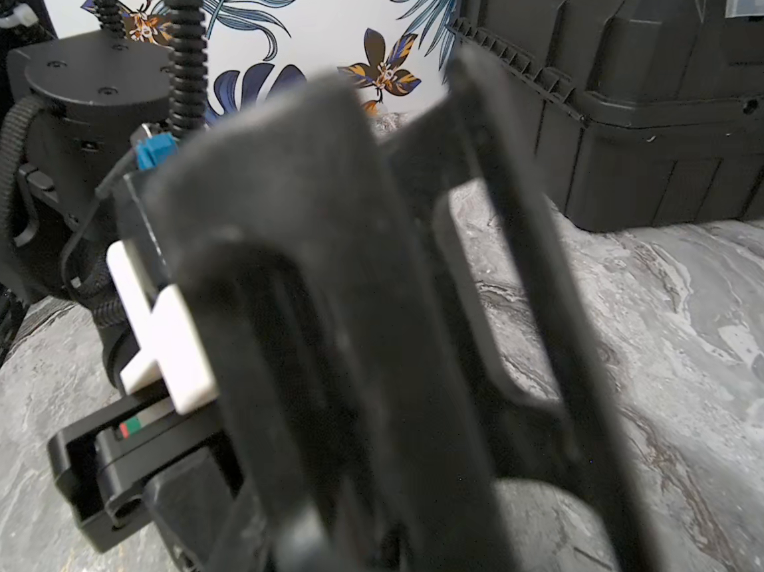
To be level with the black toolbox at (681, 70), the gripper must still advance 27.5 cm.
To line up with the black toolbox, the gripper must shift right.
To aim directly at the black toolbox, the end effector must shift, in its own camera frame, up.
